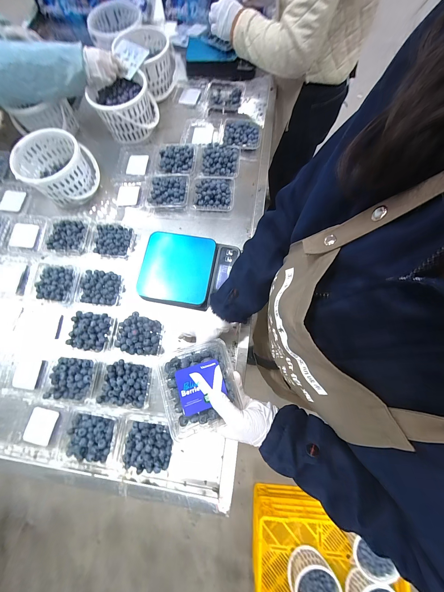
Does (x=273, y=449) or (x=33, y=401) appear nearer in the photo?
(x=273, y=449)

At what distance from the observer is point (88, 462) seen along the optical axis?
0.486m

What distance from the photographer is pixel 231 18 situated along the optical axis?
65.5 cm

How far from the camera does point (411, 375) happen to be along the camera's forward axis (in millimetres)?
154

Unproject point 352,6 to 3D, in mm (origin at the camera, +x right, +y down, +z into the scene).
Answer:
(315, -698, 533)

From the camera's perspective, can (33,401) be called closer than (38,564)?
Yes

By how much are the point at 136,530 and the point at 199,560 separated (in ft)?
1.167

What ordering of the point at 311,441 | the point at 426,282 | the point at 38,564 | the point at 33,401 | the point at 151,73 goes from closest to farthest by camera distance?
the point at 426,282 → the point at 311,441 → the point at 33,401 → the point at 151,73 → the point at 38,564

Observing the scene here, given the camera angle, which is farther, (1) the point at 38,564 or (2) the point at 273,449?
(1) the point at 38,564

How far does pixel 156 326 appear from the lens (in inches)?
22.14

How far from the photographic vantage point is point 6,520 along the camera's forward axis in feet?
4.043

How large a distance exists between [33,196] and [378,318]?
0.967 meters

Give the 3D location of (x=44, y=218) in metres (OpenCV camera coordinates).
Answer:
(-0.529, -0.231, 0.658)

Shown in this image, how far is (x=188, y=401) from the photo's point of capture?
0.327 m

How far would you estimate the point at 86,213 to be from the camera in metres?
0.659

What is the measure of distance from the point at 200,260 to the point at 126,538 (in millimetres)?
1542

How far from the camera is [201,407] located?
1.080 feet

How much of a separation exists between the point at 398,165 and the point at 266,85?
0.973 meters

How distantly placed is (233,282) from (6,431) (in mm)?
656

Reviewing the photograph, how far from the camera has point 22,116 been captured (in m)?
0.672

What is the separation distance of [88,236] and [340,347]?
712mm

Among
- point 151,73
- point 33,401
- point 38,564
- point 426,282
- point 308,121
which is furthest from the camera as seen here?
point 38,564

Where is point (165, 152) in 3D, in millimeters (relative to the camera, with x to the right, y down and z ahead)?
(-177, -449, 692)
